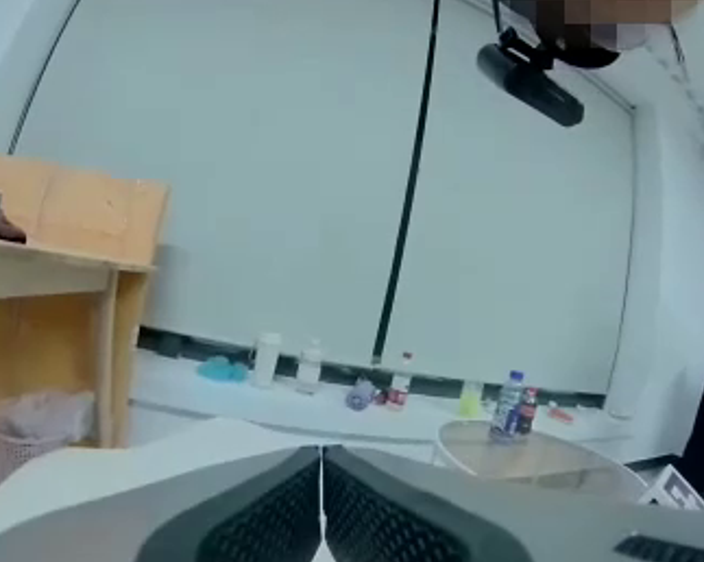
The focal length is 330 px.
What is the depth value of pixel (591,314)? Roughly is fine.
Answer:
It's about 1.8 metres away.
What is the depth value of pixel (508,251)? Roughly is fine.
Answer:
It's about 1.6 metres away.
What is the depth value of pixel (504,388)? Roughly is fine.
Answer:
It's about 0.9 metres away.
What is the depth value of pixel (277,358)? Roughly is fine.
Answer:
It's about 1.2 metres away.
What is the depth value of pixel (456,223)? Roughly is fine.
Answer:
It's about 1.5 metres away.
What is the depth value of pixel (402,240)? Roughly is fine.
Answer:
It's about 1.4 metres away.
what's the real distance pixel (591,314) to pixel (504,388)
Roughly is fine.
Answer:
Straight line: 1.3 metres.
What's the distance from my viewpoint to pixel (526,282)? Roughly is fine.
Answer:
Looks like 1.6 metres.
